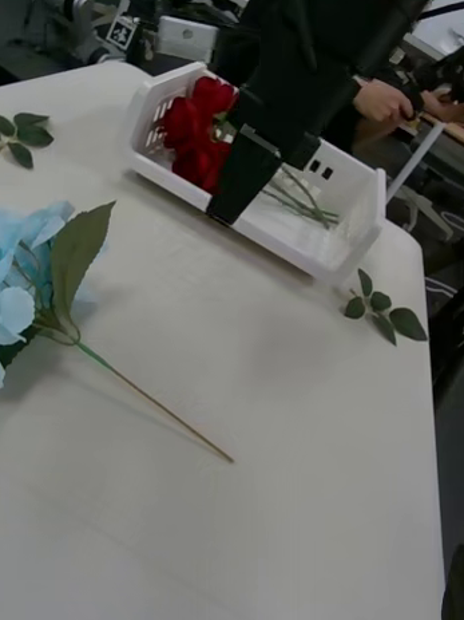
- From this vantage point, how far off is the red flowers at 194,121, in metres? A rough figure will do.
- Its depth is about 0.73 metres.
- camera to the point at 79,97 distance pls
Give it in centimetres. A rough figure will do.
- The camera is 83 centimetres from the point at 79,97.
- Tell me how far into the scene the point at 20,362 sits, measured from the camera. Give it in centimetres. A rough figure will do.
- Maybe 42 centimetres.
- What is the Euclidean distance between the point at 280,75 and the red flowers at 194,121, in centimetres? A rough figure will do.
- About 42 centimetres, straight-line.
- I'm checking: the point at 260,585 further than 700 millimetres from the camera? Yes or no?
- no
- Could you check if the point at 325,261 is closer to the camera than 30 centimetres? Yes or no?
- no
